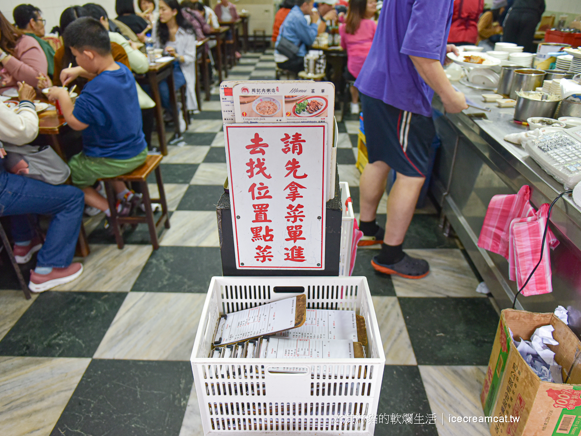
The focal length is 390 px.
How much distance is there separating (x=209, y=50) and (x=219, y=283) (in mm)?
4848

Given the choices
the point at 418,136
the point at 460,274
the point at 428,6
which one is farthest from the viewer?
the point at 460,274

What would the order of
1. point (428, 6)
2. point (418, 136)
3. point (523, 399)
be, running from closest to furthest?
point (523, 399) < point (428, 6) < point (418, 136)

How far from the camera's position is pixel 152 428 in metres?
1.33

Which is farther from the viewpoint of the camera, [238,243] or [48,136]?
[48,136]

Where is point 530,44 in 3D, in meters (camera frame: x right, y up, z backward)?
(2.55, 1.84, -4.15)

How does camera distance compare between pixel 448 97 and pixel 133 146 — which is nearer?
pixel 448 97

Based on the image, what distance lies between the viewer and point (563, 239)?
1.26 m

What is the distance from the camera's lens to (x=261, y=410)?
100 cm

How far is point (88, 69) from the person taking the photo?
76.9 inches

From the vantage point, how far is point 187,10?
4695mm

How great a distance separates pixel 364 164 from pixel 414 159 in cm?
111

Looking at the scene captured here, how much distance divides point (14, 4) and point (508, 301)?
4.37 meters

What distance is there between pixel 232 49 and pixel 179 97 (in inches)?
135

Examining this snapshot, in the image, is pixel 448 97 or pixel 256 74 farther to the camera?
pixel 256 74

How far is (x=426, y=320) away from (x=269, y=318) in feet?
3.22

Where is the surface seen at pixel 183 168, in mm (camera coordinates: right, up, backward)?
(-898, 412, -3271)

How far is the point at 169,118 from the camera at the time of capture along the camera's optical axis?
4218 mm

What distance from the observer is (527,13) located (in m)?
3.86

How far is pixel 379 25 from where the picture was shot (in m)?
1.72

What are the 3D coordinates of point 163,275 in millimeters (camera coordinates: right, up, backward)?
(-677, -307, -2072)

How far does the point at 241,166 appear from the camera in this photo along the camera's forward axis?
96cm

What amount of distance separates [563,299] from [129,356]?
161cm
